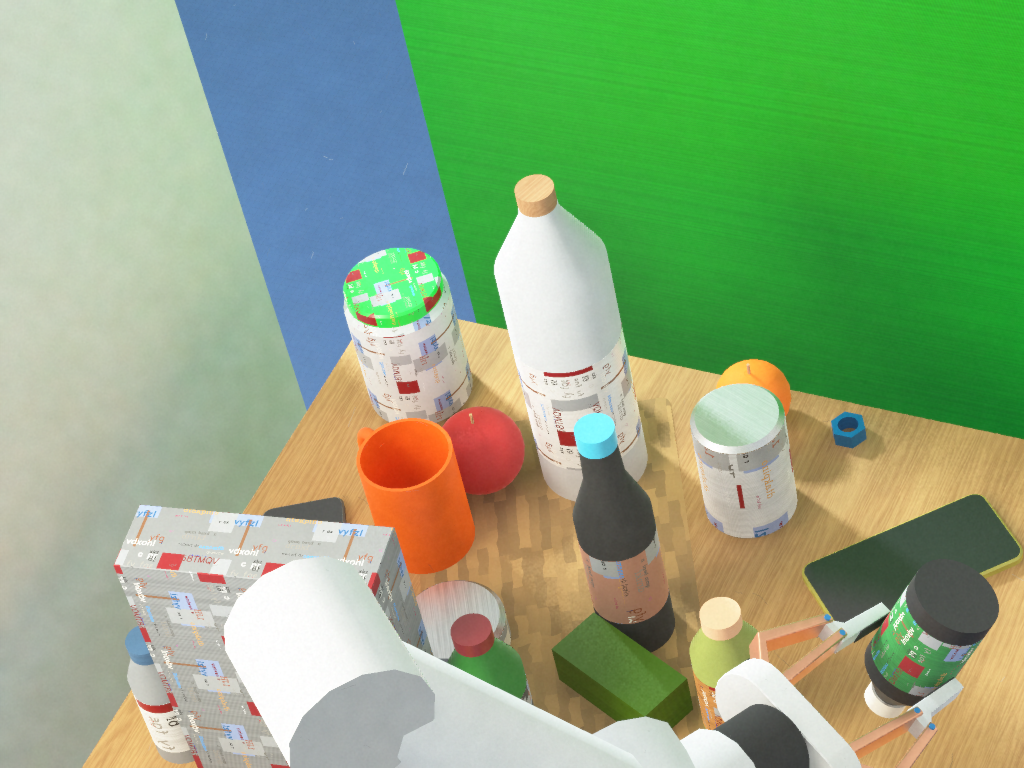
Prompt: The can at (744, 460) — depth (m)? Tell me briefly.
Response: About 2.2 m from the camera.

Prompt: How far are the can at (744, 460) and the bottle at (928, 635) from each other (m)? Tell me briefly.
Response: Looks like 0.3 m.

Prompt: Camera-wise, the bottle at (928, 635) or the nut at (845, 423), which is closer? Tell me briefly.
Response: Closer: the bottle

Prompt: Given point (307, 191) and point (1007, 276), return the one farther from the camera. Tell me briefly.
Response: I'd go with point (307, 191).

Prompt: Length of the straight line joining the nut at (845, 423) and the mug at (417, 491) (m)? Tell me briefly.
Response: ~0.4 m

Prompt: I'd like the distance from the camera to the mug at (417, 491). In m, please. Tell me briefly.
Response: The camera is 2.3 m from the mug at (417, 491).

